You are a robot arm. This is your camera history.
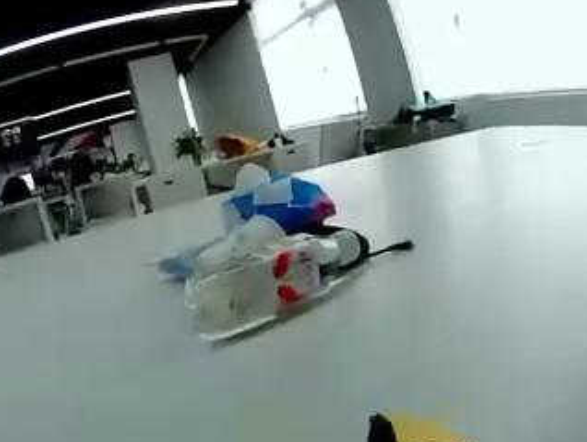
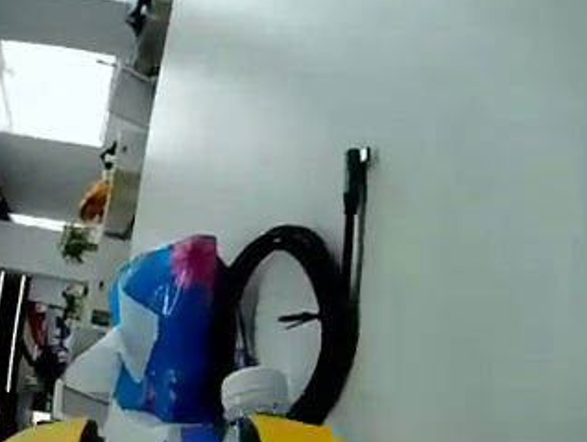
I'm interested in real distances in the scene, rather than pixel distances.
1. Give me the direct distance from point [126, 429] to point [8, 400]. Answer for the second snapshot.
279.1 cm
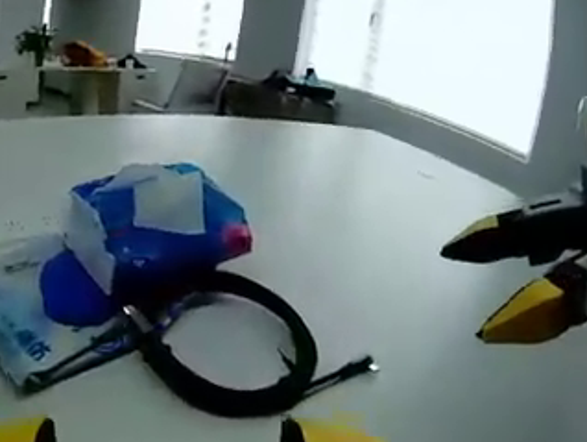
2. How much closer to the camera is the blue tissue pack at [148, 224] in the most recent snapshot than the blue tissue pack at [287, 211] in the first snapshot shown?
24.7 cm
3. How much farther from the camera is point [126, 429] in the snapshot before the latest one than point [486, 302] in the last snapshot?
16.7 cm
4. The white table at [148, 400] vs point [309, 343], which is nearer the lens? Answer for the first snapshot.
the white table at [148, 400]
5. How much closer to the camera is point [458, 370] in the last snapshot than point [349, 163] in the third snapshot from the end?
100.3 cm
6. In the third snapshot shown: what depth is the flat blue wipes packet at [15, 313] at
20.1 cm
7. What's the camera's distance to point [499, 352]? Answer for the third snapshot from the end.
22.5 cm
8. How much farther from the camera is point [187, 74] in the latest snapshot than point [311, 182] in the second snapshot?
199.3 cm
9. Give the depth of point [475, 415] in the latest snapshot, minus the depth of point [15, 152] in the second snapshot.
-385.6 cm
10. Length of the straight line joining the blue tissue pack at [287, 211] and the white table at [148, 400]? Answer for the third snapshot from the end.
31.4 cm
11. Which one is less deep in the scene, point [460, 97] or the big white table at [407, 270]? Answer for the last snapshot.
the big white table at [407, 270]
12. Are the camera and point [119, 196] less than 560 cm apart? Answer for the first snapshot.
yep
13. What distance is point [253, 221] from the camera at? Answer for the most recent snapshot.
48.3 cm
